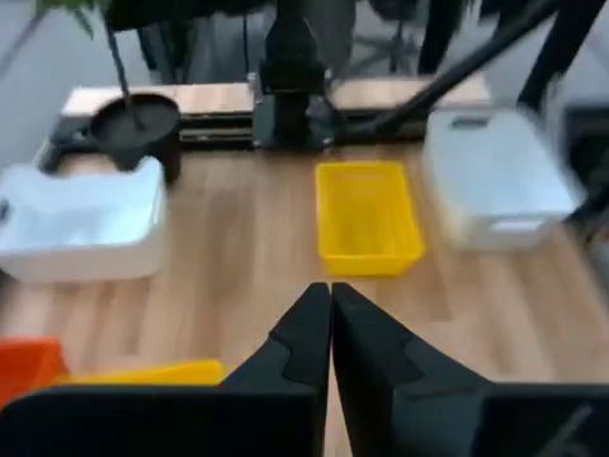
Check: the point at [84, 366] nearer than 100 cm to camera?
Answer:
yes
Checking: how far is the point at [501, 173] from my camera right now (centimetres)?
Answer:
approx. 56.7 cm
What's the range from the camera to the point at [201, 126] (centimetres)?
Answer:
approx. 67.1 cm
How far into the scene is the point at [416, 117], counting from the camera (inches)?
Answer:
approx. 26.1 in
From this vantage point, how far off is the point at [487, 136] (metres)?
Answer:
approx. 0.602 m
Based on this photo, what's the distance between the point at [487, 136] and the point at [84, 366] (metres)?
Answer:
approx. 0.602 m
